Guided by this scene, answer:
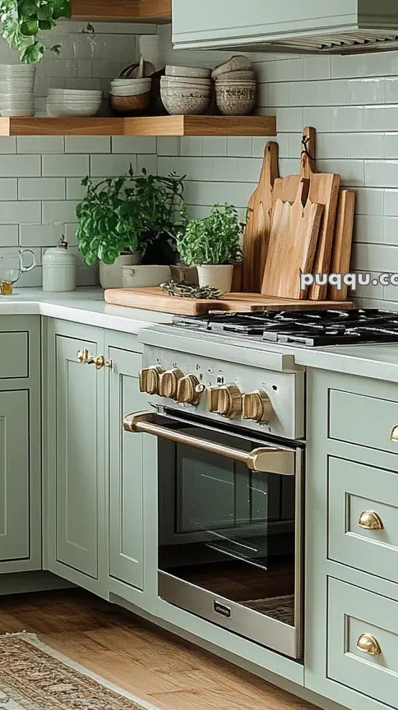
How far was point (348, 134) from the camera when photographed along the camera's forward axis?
4.71 m

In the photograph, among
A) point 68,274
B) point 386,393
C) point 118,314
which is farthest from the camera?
point 68,274

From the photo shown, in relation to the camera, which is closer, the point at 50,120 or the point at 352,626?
the point at 352,626

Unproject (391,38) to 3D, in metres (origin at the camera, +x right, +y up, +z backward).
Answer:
(0.53, 0.88, -4.30)

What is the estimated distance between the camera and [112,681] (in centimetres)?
429

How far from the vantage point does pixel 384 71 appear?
4.52 meters

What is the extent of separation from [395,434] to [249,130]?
5.98 feet

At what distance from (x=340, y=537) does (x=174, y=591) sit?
846 mm

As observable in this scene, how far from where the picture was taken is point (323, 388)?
12.2ft

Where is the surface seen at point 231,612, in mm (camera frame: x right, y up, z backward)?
(86, -677, -4145)

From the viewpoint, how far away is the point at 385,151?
455 centimetres

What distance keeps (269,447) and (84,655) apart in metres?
1.05

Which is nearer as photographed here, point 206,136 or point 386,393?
point 386,393

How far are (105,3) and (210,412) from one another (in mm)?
1940

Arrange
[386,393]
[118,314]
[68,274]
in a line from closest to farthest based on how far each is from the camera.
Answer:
[386,393]
[118,314]
[68,274]

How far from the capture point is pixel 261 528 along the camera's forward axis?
157 inches

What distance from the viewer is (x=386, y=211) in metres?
4.56

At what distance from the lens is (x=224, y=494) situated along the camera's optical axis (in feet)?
13.6

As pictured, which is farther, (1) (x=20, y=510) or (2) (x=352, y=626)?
(1) (x=20, y=510)

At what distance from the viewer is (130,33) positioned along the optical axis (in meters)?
5.80

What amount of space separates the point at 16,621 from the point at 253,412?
1449 mm

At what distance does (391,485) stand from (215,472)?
0.76 meters

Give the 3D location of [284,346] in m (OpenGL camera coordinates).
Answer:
(0.21, 0.02, -3.89)
